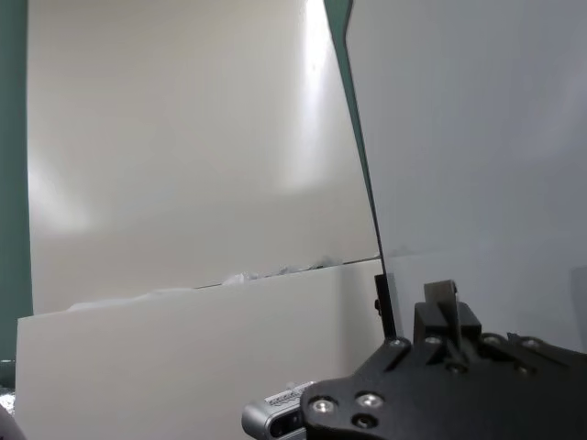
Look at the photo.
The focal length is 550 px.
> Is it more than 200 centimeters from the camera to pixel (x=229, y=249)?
no
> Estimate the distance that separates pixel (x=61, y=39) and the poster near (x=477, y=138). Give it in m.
1.436
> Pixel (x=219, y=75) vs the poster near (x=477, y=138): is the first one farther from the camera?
yes
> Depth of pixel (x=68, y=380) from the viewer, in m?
1.137
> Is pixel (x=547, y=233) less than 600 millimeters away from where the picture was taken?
yes
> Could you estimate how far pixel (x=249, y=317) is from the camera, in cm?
112.2
